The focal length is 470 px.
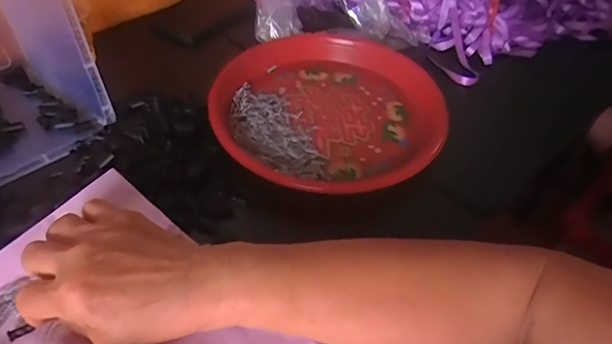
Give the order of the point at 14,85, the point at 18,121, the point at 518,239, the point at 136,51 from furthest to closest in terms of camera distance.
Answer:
the point at 518,239
the point at 136,51
the point at 14,85
the point at 18,121

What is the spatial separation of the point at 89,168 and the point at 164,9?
1.025ft

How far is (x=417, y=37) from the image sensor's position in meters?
0.585

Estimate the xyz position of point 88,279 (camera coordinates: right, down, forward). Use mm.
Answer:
(-126, 62, 273)

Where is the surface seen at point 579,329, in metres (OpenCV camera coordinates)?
(0.158, 0.091, 0.272)

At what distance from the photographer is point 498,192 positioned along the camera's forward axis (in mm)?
1230

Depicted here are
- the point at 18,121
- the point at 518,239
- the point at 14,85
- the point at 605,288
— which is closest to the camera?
the point at 605,288

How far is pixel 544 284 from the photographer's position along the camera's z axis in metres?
0.302

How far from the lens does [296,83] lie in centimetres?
53.5

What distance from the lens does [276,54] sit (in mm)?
554

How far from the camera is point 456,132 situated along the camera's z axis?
3.779 feet

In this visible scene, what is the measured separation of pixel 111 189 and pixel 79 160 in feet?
0.225

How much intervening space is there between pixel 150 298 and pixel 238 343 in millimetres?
76

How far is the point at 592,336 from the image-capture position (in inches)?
10.42

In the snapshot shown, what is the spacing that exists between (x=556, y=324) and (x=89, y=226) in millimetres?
301

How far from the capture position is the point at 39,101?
480mm

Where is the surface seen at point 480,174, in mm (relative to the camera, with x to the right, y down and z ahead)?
(452, 5, 1224)

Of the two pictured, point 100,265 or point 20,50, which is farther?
point 20,50

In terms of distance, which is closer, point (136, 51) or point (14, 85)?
point (14, 85)

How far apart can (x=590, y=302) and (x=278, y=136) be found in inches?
11.63

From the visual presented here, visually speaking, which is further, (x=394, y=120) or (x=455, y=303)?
(x=394, y=120)

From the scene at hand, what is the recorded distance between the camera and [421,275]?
30.4 cm

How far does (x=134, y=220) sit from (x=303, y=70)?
12.04 inches
